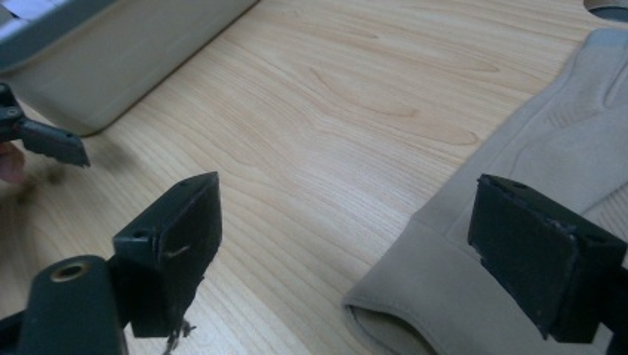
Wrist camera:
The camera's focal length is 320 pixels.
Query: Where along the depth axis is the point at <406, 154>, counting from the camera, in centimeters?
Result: 19.6
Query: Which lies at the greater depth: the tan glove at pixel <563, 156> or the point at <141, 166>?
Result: point at <141, 166>
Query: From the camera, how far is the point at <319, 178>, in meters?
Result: 0.200
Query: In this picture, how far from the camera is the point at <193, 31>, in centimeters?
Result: 29.9
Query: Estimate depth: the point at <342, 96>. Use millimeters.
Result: 237
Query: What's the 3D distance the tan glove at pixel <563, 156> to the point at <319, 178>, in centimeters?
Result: 13.1
